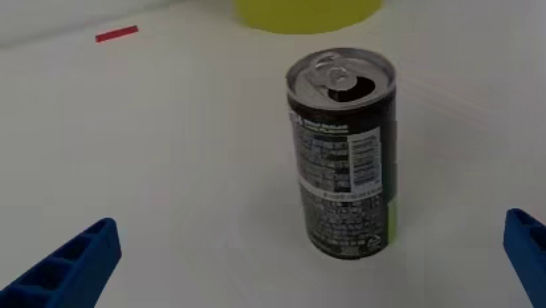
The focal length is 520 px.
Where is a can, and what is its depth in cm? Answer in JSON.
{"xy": [343, 118], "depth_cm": 22.9}
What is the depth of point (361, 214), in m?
0.260
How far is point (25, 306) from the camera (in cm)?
11.2
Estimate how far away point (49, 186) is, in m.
0.354
